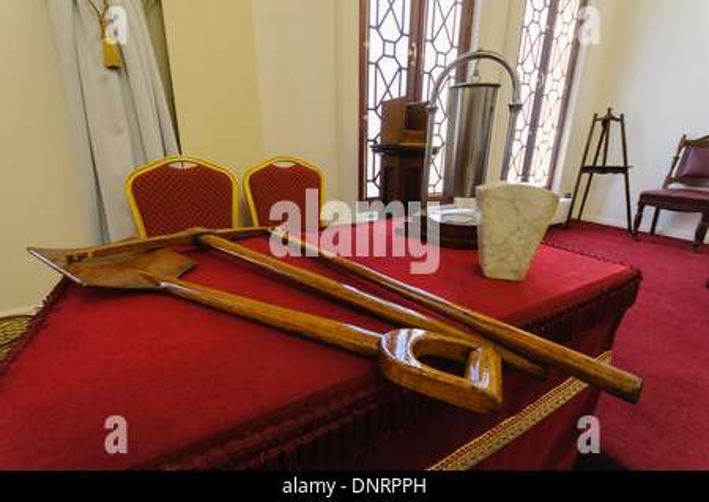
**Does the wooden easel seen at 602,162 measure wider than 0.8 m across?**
No

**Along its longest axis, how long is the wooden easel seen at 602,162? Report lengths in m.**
1.40

